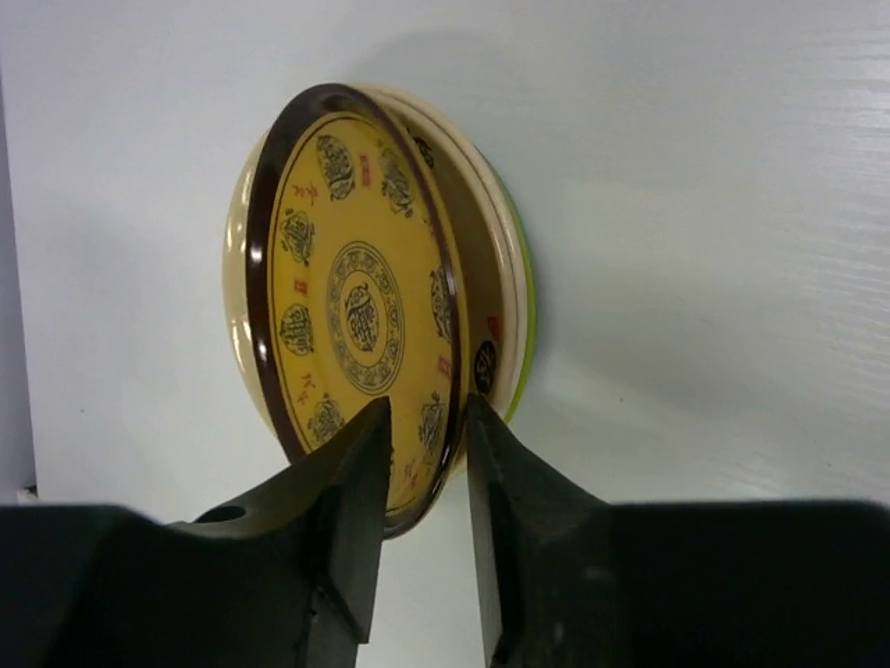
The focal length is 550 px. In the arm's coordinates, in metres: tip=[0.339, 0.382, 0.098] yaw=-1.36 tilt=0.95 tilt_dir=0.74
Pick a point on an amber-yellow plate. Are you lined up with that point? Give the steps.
Amber-yellow plate: pixel (356, 305)
Where the gripper would land if lowered straight down: (456, 400)
Gap right in the image ~ -0.054 m
Gap up in the image ~ 0.027 m
Image right, in the arm's axes = (cos(yaw), sin(yaw)) = (cos(-1.36), sin(-1.36)) = (0.209, -0.978)
Image up, in the arm's axes = (-sin(yaw), cos(yaw)) = (0.978, 0.209)
Move = gap right * image right + gap up * image up = -0.054 * (0.209, -0.978) + 0.027 * (0.978, 0.209) = (0.015, 0.058) m
Target = tip + move = (0.339, 0.382) + (0.015, 0.058) = (0.354, 0.440) m
Length of the move = sqrt(0.015**2 + 0.058**2) = 0.060 m
Lined up (within 0.02 m)? 0.060 >= 0.02, so no
